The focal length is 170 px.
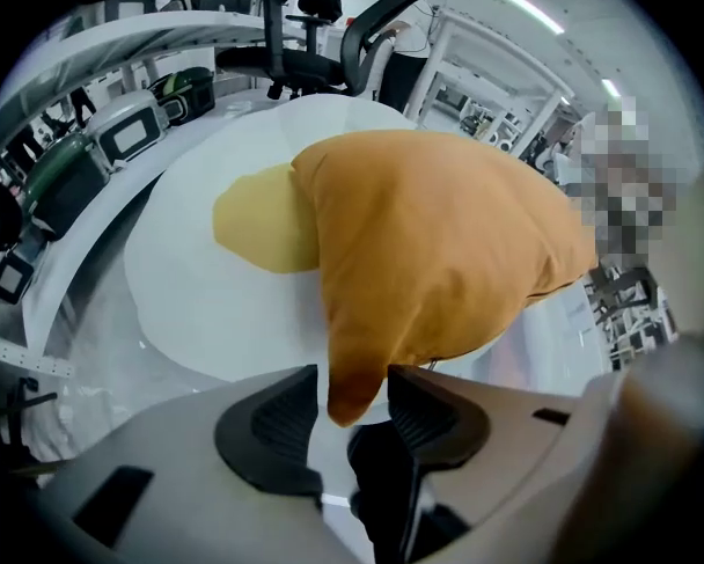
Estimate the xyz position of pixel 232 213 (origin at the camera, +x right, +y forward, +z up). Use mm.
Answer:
(-210, 260, 119)

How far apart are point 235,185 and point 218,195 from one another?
0.145 ft

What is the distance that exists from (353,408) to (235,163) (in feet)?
1.746

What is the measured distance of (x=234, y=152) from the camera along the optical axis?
13.90 inches

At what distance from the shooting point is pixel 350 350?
94 millimetres

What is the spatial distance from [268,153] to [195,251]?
1.098ft

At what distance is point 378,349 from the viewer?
0.295 ft

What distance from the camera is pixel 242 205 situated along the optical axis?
267mm

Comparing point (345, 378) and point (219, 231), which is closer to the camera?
point (345, 378)

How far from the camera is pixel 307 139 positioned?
0.428 m

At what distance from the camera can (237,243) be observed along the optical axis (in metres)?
0.247

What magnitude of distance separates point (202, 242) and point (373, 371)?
31.8 cm

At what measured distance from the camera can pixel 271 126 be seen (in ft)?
1.358

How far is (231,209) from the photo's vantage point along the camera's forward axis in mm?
263

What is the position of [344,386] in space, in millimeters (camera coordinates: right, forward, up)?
(-4, 95, -62)

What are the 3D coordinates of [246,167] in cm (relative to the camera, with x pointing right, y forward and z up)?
(-25.7, 34.1, 27.9)

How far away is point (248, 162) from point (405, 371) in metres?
0.521

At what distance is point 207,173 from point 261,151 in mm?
154

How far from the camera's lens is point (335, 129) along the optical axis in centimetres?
44.7
